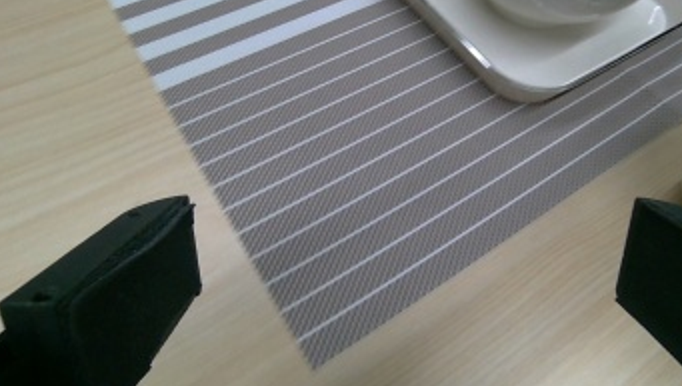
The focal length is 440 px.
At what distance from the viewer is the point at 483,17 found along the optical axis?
0.246 m

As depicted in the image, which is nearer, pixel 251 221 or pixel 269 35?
pixel 251 221

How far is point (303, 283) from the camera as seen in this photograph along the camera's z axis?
178 millimetres

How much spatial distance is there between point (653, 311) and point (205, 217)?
0.533 ft

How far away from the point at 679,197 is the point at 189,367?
0.749ft

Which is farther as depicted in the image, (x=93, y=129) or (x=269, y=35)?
(x=269, y=35)

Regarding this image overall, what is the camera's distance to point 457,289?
17.6 centimetres

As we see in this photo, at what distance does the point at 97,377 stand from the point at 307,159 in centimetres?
14.8

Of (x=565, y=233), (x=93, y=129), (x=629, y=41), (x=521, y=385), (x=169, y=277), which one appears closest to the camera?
(x=169, y=277)

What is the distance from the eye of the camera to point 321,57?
23.3 centimetres

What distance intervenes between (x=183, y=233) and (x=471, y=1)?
23.2 cm

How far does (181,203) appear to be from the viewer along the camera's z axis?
0.091 m

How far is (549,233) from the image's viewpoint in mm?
187

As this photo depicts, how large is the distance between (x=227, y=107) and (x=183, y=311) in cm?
14.7

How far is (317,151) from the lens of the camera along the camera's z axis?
20.6 cm

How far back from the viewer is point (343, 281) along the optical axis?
0.178 metres

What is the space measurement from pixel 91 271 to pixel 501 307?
152mm

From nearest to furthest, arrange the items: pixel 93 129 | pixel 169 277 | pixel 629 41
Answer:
1. pixel 169 277
2. pixel 93 129
3. pixel 629 41

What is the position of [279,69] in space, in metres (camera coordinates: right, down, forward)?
(-0.032, -0.065, 0.229)

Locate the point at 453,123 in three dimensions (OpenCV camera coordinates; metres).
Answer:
(0.056, -0.035, 0.214)

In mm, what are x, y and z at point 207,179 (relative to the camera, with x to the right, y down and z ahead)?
(-60, -6, 199)

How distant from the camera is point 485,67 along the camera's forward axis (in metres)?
0.212

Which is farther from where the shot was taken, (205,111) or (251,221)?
(205,111)
